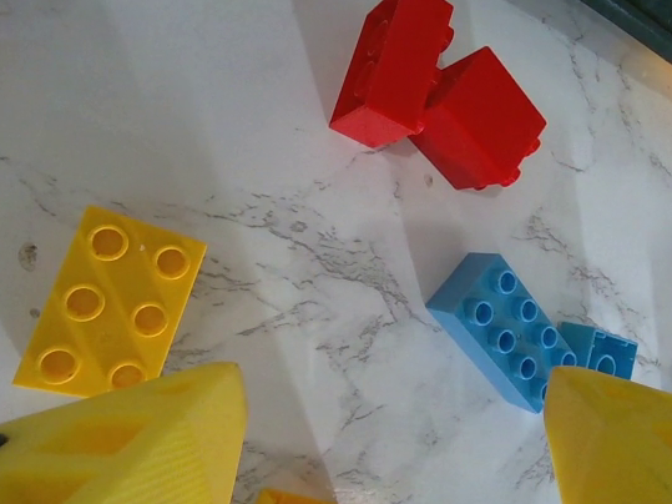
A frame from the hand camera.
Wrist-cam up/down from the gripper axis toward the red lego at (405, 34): up
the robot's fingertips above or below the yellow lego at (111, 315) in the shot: below
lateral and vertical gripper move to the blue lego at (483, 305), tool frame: right by 3.2 cm / down by 4.0 cm
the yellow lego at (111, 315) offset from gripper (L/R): left by 7.5 cm
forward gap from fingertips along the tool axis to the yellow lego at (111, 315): 3.1 cm
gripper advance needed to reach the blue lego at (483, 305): 8.0 cm
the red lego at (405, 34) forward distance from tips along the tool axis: 10.1 cm
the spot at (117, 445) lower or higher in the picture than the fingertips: lower
